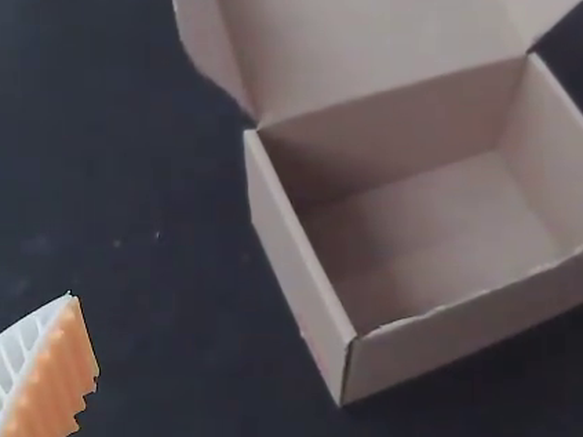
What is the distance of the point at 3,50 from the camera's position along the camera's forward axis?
54.3cm

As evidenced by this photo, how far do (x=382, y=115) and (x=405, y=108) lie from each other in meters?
0.015

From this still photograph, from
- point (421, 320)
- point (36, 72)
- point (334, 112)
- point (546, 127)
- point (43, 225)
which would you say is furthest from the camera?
point (36, 72)

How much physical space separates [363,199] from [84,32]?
10.23 inches

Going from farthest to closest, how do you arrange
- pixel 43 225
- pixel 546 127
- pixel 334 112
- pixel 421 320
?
pixel 43 225, pixel 546 127, pixel 334 112, pixel 421 320

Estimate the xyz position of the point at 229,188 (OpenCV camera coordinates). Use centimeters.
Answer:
(-3.9, -1.9, 47.1)

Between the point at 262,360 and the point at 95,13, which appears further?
the point at 95,13

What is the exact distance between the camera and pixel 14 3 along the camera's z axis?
57.5 centimetres

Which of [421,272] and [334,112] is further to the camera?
[421,272]

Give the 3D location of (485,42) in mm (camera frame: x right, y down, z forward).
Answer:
(109, -101, 414)

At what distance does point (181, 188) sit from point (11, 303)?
0.435 feet

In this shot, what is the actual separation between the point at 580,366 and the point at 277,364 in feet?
0.564

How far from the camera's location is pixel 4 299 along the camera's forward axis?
42.4 cm

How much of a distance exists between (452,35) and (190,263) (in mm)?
199

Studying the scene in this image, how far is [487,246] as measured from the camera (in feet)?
1.467

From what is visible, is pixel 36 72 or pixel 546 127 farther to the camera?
pixel 36 72

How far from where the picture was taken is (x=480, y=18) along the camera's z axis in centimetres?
41.8

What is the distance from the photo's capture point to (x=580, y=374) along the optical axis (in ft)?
1.313

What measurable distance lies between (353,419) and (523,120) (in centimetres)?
20.6

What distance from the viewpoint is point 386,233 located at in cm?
45.1

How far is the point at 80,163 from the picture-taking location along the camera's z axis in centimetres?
48.1

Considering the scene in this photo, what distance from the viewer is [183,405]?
39.2 centimetres

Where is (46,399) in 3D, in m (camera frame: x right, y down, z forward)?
(-0.040, 0.029, 0.111)
